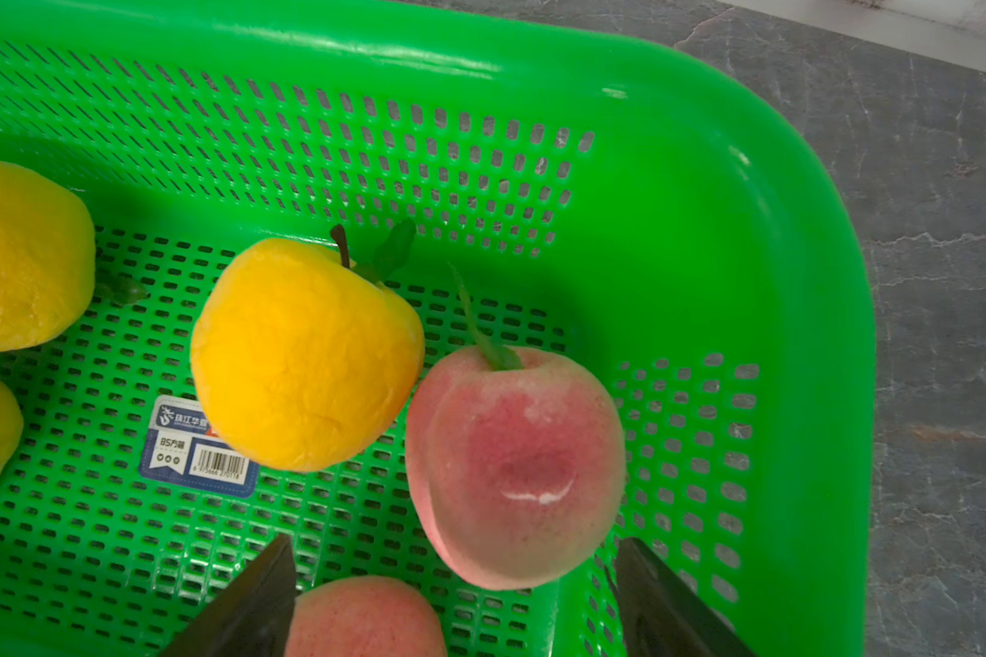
1. Tell me how far into the scene the green basket at pixel column 631, row 208 sits, measured from the camera.
A: 6 cm B: 3 cm C: 13 cm
C
2. Is the closest approach of the TCP's axis to the green basket at pixel column 631, row 208 within 5 cm?
A: No B: Yes
A
